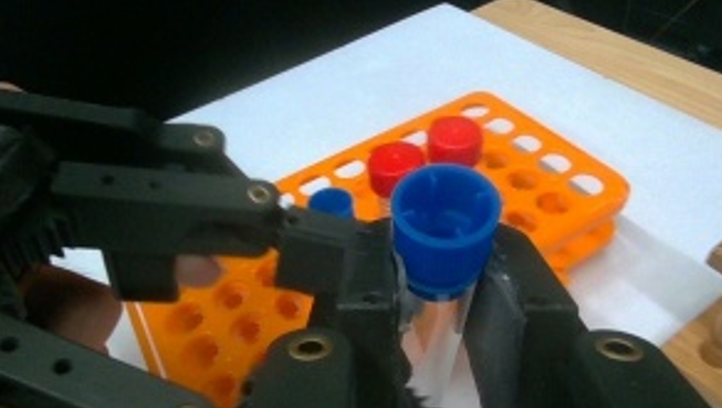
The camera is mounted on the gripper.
Estimate the real-world distance between the spot at (713, 255) and the spot at (134, 186).
Around 0.191 m
The spot at (713, 255) is how far from the camera?
Around 0.188 m
Is the distance from the camera to the spot at (555, 127) smaller than the distance from the camera to the spot at (50, 404)? (yes/no)
No
So how far is the spot at (25, 206) from the spot at (550, 186)?
Around 0.230 m
Find the depth of the spot at (619, 342).
Around 0.067 m
Camera-to-spot at (25, 206) range?
Around 0.121 m
